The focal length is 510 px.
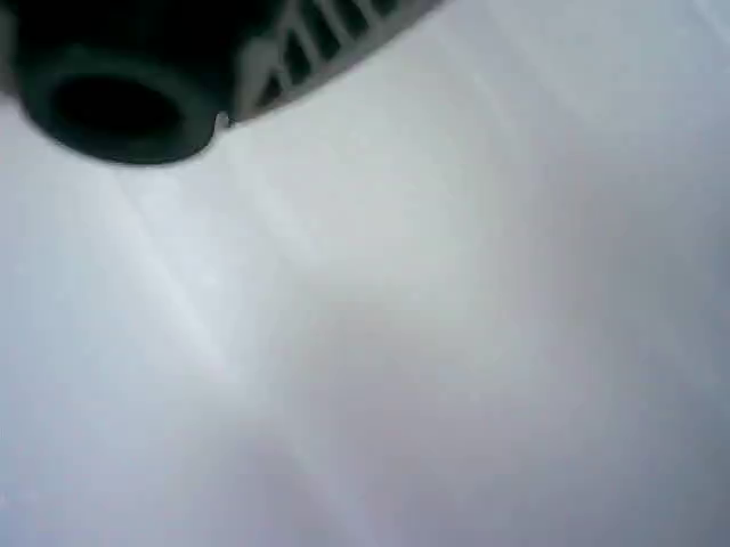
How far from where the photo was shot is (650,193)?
0.586 feet

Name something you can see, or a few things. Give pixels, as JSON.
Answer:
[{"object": "held sleeve", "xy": [110, 109]}]
